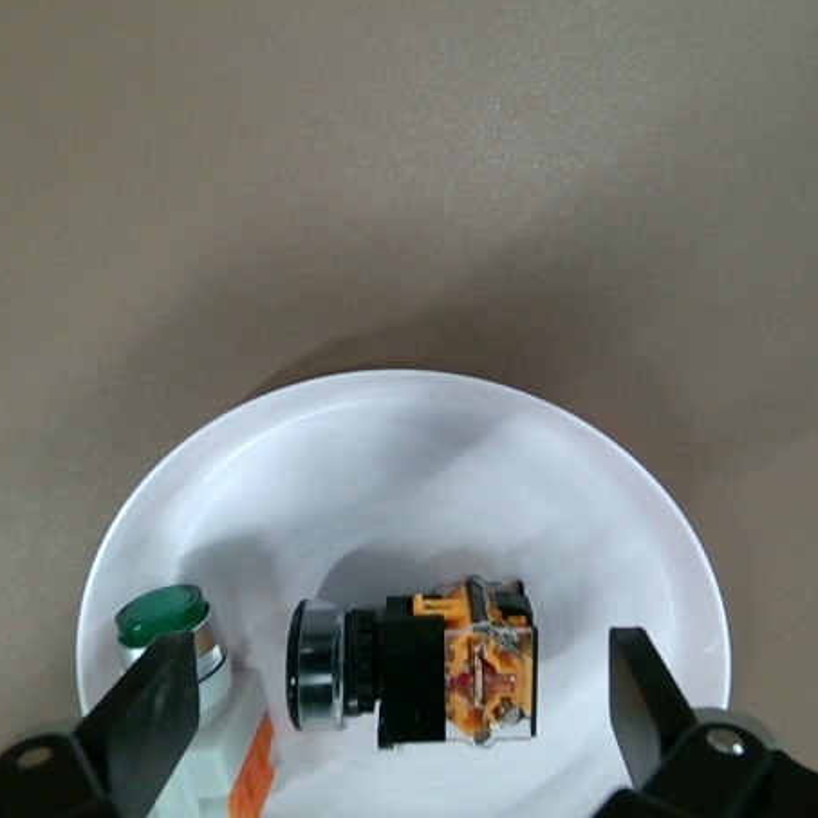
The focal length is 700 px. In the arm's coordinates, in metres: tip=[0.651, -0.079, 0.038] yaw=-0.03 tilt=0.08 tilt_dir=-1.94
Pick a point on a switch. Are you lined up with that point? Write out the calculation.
Switch: at (416, 661)
Where the gripper would land: (415, 552)
Gap right in the picture ≈ 0.002 m
Gap up in the picture ≈ -0.019 m
Picture right, in the arm's axes = (cos(yaw), sin(yaw)) = (cos(-0.03), sin(-0.03)) = (1.000, -0.030)
Picture up, in the arm's axes = (-sin(yaw), cos(yaw)) = (0.030, 1.000)
Move = gap right × picture right + gap up × picture up = 0.002 × (1.000, -0.030) + (-0.019) × (0.030, 1.000) = (0.001, -0.019) m
New position = tip + move = (0.651, -0.079) + (0.001, -0.019) = (0.652, -0.098) m
Distance to move = √(0.001² + (-0.019)²) = 0.019 m
Lined up (within 0.02 m)? 0.019 < 0.02, so yes
